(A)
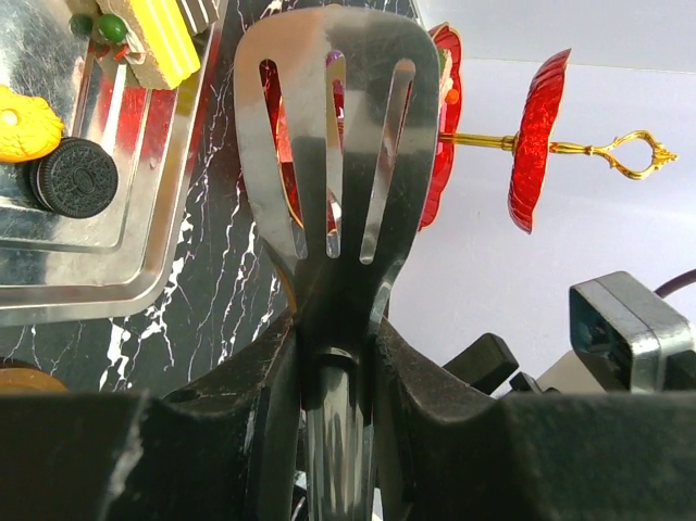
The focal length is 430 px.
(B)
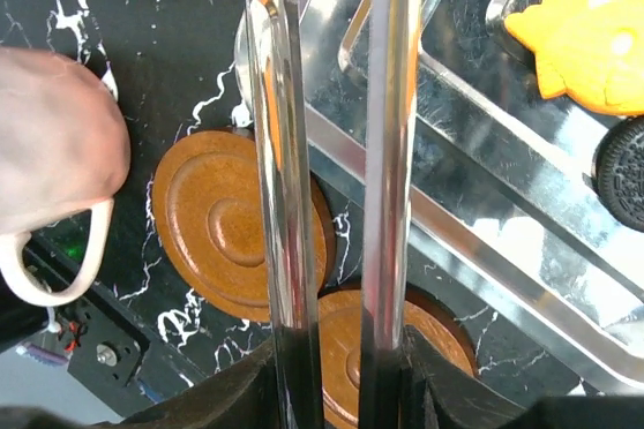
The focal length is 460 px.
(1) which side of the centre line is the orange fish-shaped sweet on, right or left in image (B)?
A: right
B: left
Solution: A
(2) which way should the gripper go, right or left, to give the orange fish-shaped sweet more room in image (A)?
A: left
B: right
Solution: B
